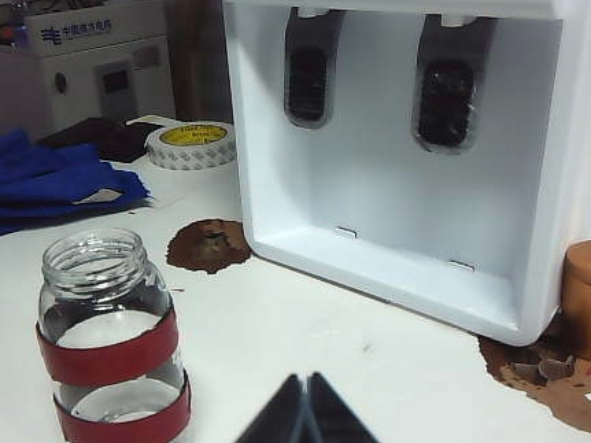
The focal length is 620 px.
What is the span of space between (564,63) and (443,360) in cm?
19.5

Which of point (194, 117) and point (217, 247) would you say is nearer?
point (217, 247)

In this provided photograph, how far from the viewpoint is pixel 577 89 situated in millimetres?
330

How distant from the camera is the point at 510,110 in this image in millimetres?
383

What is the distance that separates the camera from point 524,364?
0.404m

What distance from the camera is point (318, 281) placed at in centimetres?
49.9

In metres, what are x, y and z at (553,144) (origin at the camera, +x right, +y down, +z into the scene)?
(0.142, -0.042, 0.345)

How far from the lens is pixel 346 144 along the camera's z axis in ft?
1.583

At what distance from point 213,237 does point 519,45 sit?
0.322 metres

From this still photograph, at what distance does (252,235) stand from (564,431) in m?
0.279

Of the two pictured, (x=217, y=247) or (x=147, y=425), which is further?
(x=217, y=247)

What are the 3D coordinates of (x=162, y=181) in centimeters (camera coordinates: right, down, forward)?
(-15.3, -4.6, 71.5)

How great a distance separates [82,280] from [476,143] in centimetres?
26.5

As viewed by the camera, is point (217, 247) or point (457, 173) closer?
point (457, 173)

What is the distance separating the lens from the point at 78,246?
0.296 meters

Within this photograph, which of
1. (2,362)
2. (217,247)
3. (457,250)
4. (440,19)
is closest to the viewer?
(440,19)

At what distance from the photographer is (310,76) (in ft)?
1.409

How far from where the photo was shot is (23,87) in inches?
72.14

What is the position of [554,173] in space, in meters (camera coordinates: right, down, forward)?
(0.145, -0.027, 0.352)

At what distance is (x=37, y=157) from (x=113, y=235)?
476 mm

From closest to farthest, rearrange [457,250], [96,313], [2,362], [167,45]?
1. [96,313]
2. [2,362]
3. [457,250]
4. [167,45]

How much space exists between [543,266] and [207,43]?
6.028ft

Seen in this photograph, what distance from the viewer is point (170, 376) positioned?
308 millimetres
